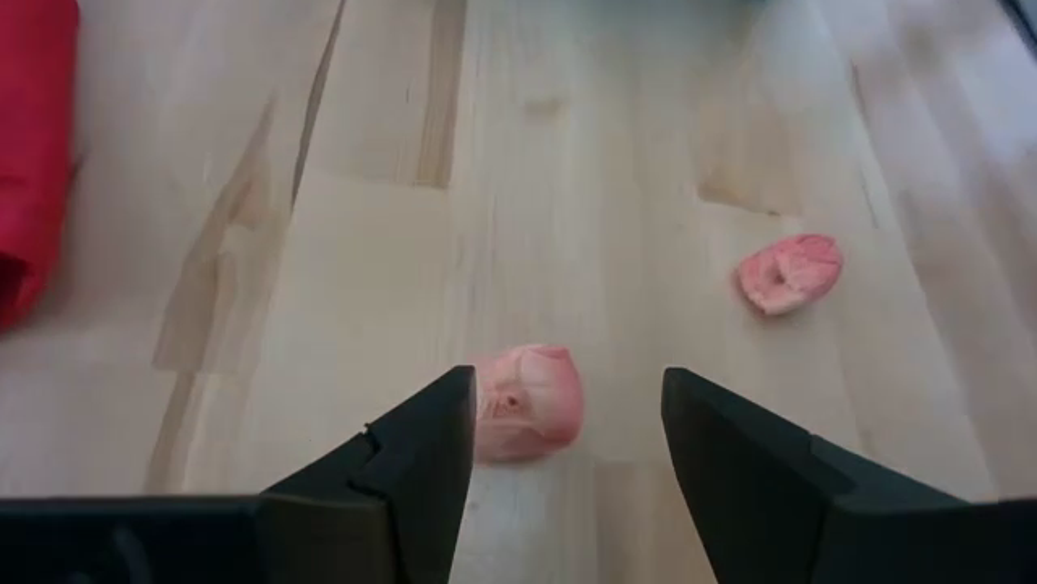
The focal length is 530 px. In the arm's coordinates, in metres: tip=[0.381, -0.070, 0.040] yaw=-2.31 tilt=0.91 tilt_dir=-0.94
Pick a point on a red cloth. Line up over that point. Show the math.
Red cloth: at (38, 244)
Spot straight below the gripper: (535, 428)
Offset right in the image ≈ -0.120 m
Offset up in the image ≈ 0.032 m
Image right, in the arm's axes = (cos(yaw), sin(yaw)) = (cos(-2.31), sin(-2.31)) = (-0.674, -0.739)
Image up, in the arm's axes = (-sin(yaw), cos(yaw)) = (0.739, -0.674)
Move = offset right * image right + offset up * image up = -0.120 * (-0.674, -0.739) + 0.032 * (0.739, -0.674) = (0.105, 0.067) m
Target = tip + move = (0.381, -0.070) + (0.105, 0.067) = (0.486, -0.003) m
Distance to move = sqrt(0.105^2 + 0.067^2) = 0.125 m
Lined up to begin with (within 0.02 m)? 0.125 >= 0.02, so no
